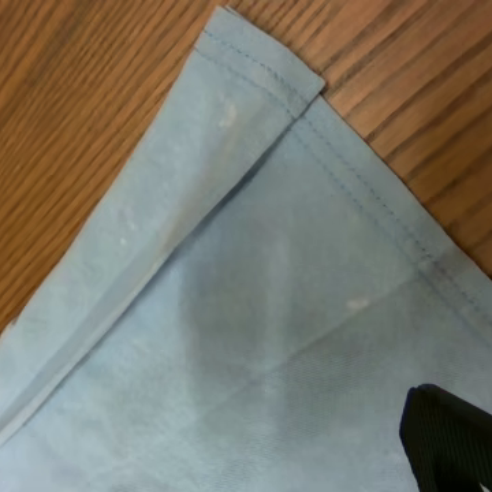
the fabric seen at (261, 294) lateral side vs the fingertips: right
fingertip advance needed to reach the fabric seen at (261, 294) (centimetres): 7
